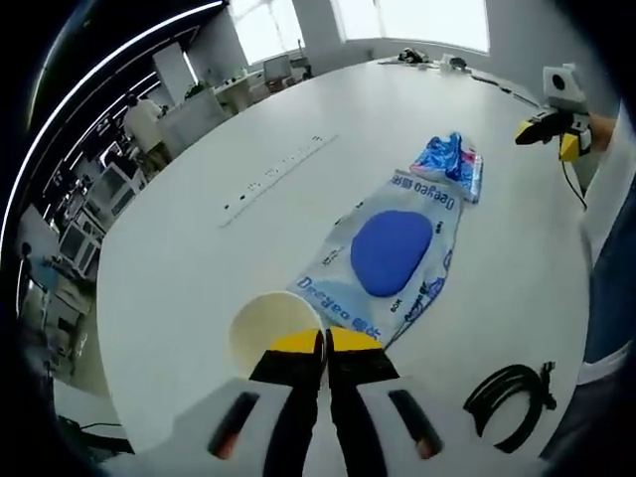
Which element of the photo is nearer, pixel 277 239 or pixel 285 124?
pixel 277 239

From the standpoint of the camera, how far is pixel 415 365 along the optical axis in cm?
14.7

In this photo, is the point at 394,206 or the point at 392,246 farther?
the point at 394,206

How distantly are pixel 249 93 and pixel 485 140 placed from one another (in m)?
3.010

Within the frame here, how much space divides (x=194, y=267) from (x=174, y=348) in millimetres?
126

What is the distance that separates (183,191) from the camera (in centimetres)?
42.7

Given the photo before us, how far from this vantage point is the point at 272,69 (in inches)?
83.38

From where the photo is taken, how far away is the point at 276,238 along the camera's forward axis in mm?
267

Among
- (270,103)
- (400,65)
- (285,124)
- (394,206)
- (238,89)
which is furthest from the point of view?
(238,89)

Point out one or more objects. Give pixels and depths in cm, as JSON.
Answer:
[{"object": "wipes pack", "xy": [393, 253], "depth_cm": 20.4}, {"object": "paper cup", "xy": [266, 328], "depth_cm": 12.5}]

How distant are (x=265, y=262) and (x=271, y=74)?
3.013m

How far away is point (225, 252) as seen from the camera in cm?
27.2

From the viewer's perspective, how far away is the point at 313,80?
2.701ft

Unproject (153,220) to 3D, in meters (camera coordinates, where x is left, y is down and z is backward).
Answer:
(0.429, -0.040, -0.395)

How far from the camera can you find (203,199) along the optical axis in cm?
37.3

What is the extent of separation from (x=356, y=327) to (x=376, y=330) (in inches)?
0.73

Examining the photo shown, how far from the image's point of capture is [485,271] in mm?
177

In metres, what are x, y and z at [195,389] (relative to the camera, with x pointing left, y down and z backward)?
(0.152, 0.180, -0.161)
